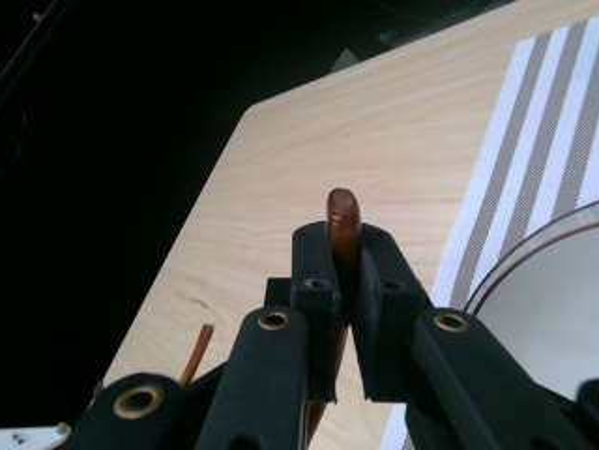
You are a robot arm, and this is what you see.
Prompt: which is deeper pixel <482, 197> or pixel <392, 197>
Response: pixel <392, 197>

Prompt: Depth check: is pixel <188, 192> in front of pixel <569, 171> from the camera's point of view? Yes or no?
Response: no

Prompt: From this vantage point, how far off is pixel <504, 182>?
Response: 10.6 in

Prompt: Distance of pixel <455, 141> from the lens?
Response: 12.5 in

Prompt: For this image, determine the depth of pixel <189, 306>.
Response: 20.2 in

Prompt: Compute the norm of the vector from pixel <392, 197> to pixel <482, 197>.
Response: 3.1 in

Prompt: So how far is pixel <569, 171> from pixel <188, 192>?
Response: 46.1 in

